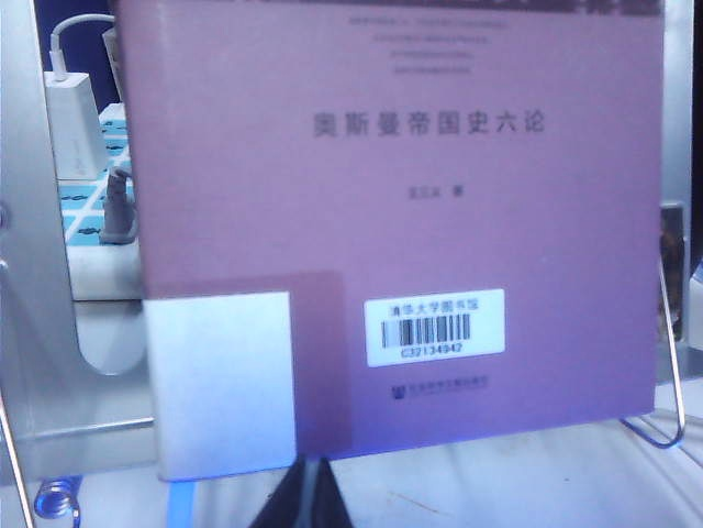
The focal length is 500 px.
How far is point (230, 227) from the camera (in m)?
0.115
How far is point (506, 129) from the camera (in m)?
0.125
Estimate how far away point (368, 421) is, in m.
0.129
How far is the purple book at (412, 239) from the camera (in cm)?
13.0
